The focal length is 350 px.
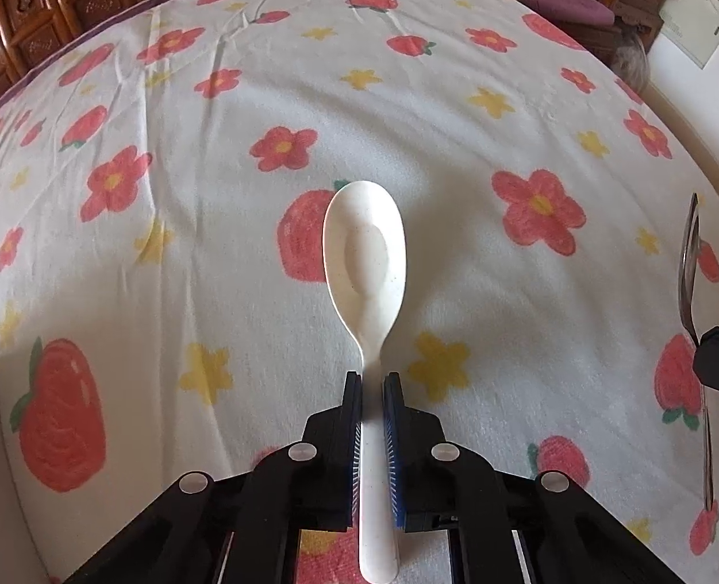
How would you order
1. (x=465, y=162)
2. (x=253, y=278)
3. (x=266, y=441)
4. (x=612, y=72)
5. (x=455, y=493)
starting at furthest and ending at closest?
(x=612, y=72) → (x=465, y=162) → (x=253, y=278) → (x=266, y=441) → (x=455, y=493)

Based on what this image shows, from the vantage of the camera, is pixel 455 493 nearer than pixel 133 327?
Yes

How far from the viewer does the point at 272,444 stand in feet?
0.396

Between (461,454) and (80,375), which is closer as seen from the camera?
(461,454)

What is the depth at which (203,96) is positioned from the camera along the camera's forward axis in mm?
195

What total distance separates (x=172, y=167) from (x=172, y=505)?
17.5cm

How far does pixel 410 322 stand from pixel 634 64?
167.7 centimetres

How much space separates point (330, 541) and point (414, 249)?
124 millimetres

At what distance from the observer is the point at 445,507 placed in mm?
66

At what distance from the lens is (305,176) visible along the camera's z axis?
16.6cm

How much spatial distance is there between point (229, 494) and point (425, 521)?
0.149ft

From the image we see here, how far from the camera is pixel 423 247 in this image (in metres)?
0.151

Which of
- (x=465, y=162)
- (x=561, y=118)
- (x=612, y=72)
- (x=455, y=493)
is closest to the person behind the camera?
(x=455, y=493)

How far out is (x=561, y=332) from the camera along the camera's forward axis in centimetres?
13.6

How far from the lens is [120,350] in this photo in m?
0.133

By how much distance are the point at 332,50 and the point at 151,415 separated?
0.826 feet

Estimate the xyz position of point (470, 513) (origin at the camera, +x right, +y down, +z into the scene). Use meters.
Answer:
(0.022, 0.044, 0.058)

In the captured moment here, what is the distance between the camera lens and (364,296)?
13.9 centimetres

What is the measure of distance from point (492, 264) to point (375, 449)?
0.303ft

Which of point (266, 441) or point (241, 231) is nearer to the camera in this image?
point (266, 441)

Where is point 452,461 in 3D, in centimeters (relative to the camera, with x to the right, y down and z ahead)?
(2.1, 4.0, 7.4)

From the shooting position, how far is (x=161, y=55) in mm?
227

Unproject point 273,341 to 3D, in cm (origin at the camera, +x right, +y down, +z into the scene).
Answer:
(-3.4, 2.0, 13.6)
